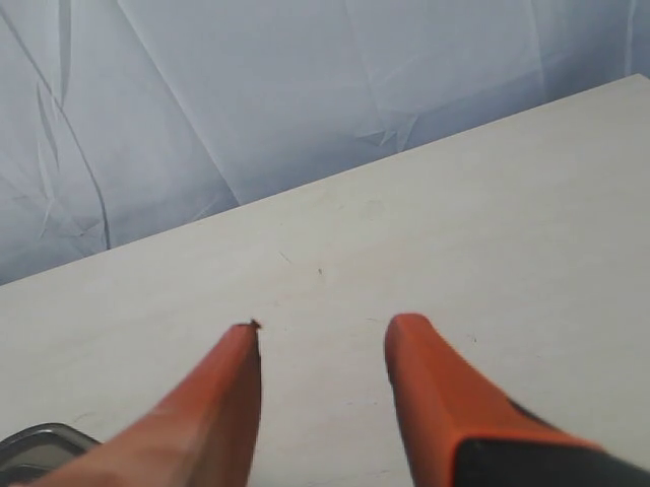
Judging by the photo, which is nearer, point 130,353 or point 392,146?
point 130,353

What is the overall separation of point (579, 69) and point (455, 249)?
0.352 metres

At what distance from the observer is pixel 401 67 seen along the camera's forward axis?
25.78 inches

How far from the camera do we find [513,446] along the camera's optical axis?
6.7 cm

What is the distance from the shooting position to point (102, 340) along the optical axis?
581 mm

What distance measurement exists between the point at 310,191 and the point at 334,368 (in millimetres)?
290

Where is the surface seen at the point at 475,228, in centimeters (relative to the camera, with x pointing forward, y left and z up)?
(52.1, -15.9, -0.6)

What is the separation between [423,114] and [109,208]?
1.595 feet

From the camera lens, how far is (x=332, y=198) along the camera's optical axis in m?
0.647

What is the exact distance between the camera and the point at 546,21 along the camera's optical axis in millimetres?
630

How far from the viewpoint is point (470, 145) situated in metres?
0.637

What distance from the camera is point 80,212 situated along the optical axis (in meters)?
0.765

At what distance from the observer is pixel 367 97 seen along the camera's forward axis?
0.679 metres

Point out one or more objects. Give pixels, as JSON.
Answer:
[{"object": "steel box", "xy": [41, 446]}]

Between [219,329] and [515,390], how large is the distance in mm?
296

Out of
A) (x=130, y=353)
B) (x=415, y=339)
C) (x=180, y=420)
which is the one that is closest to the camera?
(x=180, y=420)

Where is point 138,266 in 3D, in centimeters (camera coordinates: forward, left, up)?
(67.3, 24.7, -5.8)
